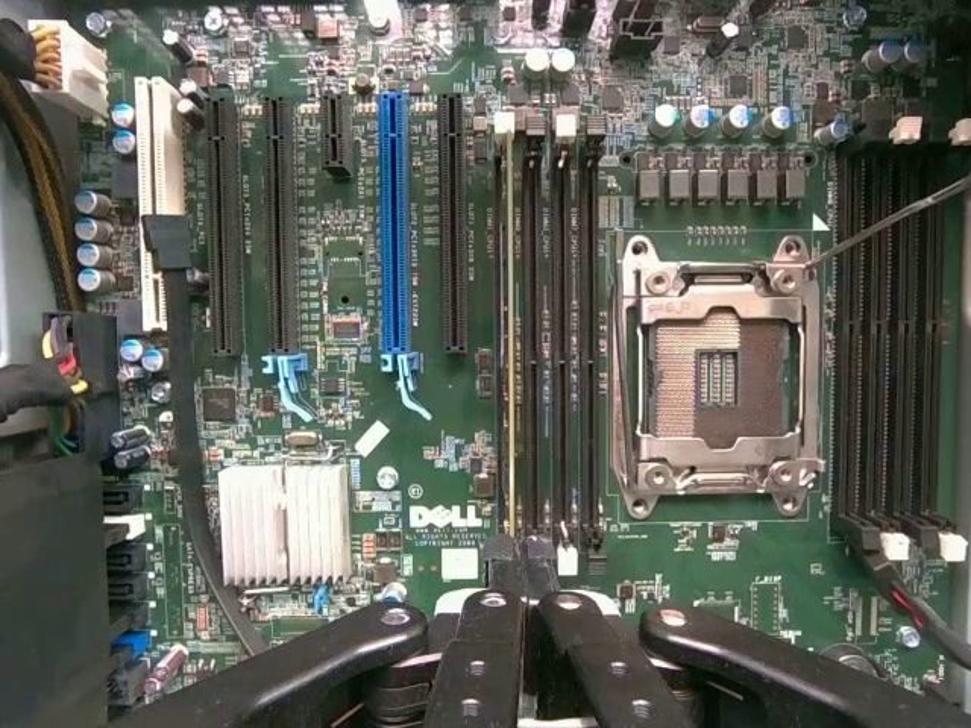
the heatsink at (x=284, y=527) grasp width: 5 cm.
